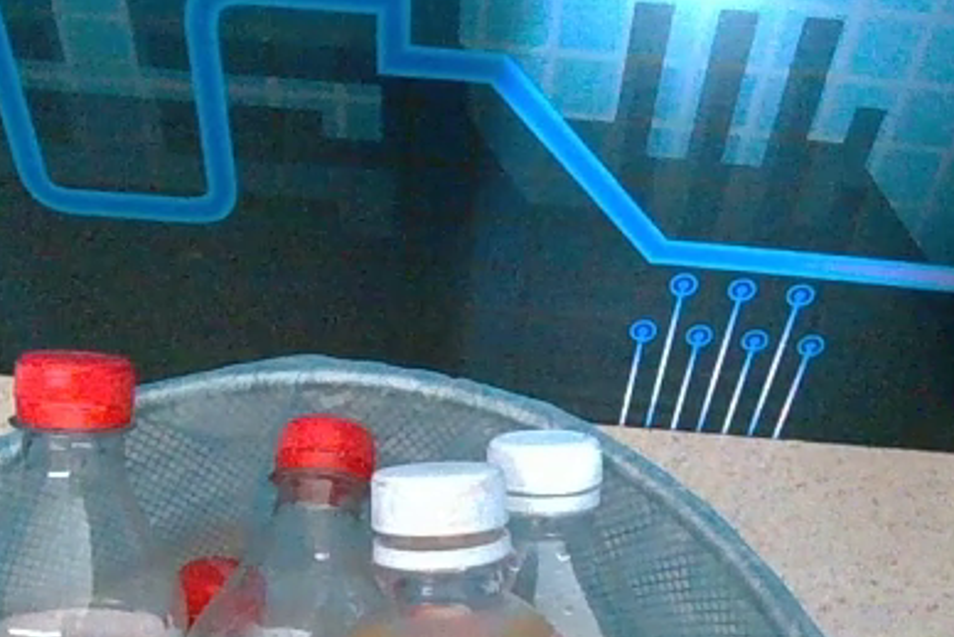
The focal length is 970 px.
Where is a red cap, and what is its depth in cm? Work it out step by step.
Pixel: (67, 389)
Edge pixels: (74, 352), (74, 431)
Size in the image = 431 - 352 = 79 px
Physical size: about 2.1 cm
Depth = focal length * physical size / size in the image = 970 * 2.1 / 79 = 25.8 cm
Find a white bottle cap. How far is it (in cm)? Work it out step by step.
Pixel: (429, 502)
Edge pixels: (372, 516), (505, 516)
Size in the image = 505 - 372 = 133 px
Physical size: about 2.8 cm
Depth = focal length * physical size / size in the image = 970 * 2.8 / 133 = 20.4 cm
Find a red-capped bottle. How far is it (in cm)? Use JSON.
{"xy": [62, 625], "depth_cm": 25.0}
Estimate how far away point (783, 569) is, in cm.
60.8
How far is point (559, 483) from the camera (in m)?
0.257
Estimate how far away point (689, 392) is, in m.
0.665
